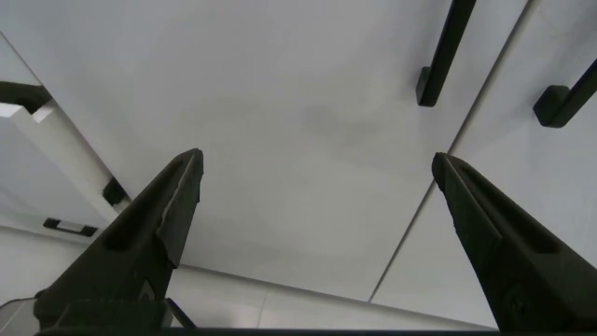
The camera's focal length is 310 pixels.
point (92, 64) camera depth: 0.276 m
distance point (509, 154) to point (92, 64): 0.362 m
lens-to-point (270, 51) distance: 0.225 m
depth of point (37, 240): 0.795 m
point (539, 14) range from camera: 0.163 m
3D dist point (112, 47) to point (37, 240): 0.804 m
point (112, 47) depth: 0.256 m
